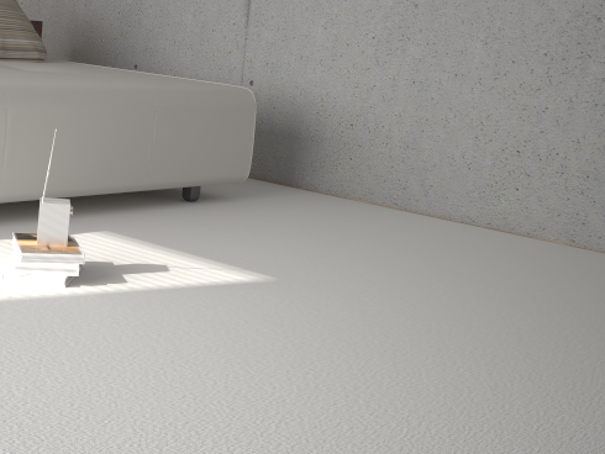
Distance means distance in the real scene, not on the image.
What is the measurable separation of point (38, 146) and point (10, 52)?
1.44 m

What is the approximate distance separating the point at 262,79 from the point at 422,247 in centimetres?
169

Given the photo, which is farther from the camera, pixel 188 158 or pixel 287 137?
pixel 287 137

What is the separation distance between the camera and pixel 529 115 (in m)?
4.87

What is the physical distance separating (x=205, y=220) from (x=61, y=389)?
215 cm

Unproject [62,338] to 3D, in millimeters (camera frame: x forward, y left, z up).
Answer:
(2690, 592, -275)

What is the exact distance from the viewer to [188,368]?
2584 millimetres

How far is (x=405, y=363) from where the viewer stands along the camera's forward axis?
2.83 m

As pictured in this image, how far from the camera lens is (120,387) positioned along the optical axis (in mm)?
2397

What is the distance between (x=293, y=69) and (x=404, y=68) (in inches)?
25.6

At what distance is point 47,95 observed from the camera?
3.94 meters

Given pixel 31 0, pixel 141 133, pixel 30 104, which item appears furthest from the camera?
pixel 31 0

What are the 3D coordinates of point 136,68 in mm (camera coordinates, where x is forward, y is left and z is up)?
(6235, 962, 918)

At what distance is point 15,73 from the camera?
4.35 meters

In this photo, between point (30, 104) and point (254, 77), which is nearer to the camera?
point (30, 104)

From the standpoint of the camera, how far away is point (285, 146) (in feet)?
18.5

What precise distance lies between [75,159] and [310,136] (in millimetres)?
1725

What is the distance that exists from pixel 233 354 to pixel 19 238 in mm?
928

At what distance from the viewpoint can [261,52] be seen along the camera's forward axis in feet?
18.6

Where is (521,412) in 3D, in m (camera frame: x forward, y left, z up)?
(2.57, -0.49, -0.41)

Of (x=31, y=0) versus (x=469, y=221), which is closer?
(x=469, y=221)

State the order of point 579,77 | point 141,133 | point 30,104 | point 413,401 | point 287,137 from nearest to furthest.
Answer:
point 413,401
point 30,104
point 141,133
point 579,77
point 287,137

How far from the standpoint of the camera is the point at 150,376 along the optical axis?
249cm
